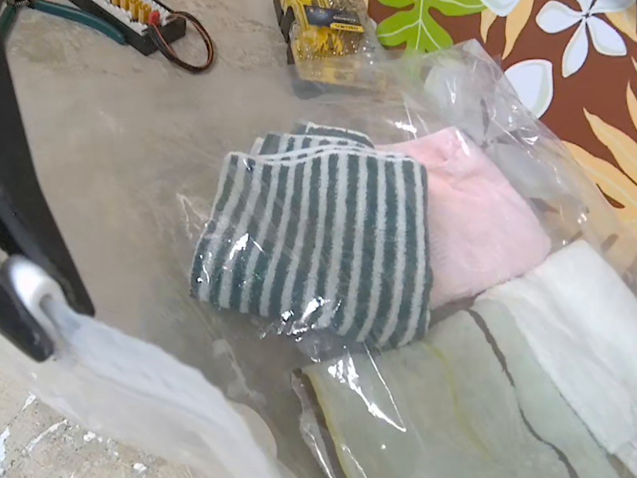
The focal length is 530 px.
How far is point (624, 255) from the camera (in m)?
0.557
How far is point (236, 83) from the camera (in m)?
0.591
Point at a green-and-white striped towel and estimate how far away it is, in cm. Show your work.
Position in the image: (314, 235)
Edges: (212, 210), (428, 253)
Size in pixels = √((428 - 212)² + (253 - 210)²) = 220 px
Physical size ≈ 17.9 cm
Depth = focal length · physical size / size in pixels = 530 · 17.9 / 220 = 43.1 cm
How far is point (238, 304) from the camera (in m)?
0.424
